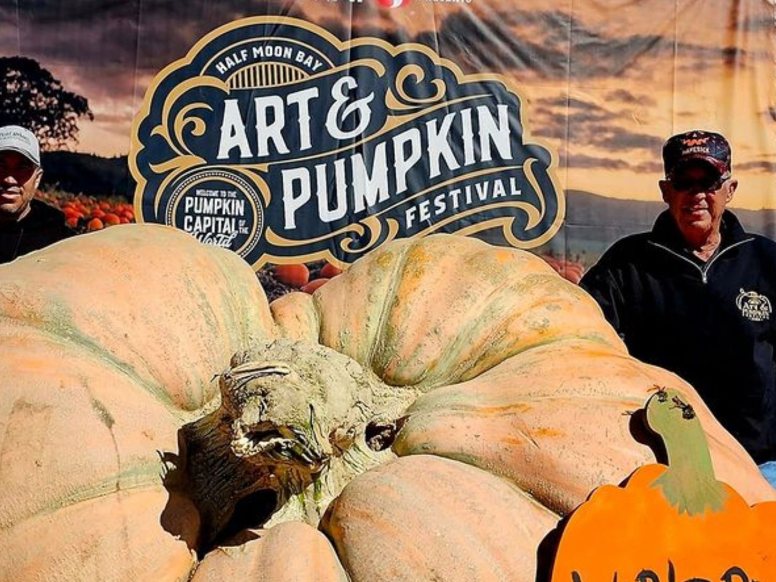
- Next: overall length of the sunglasses at [697, 182].
[a] 0.29 meters
[b] 1.16 meters
[c] 0.58 meters
[d] 0.15 meters
- d
- What's the 3D distance the camouflage baseball cap at [697, 151] to the sunglasses at [697, 182]?
[a] 0.08 meters
[b] 0.18 meters
[c] 0.06 meters
[d] 0.12 meters
- a
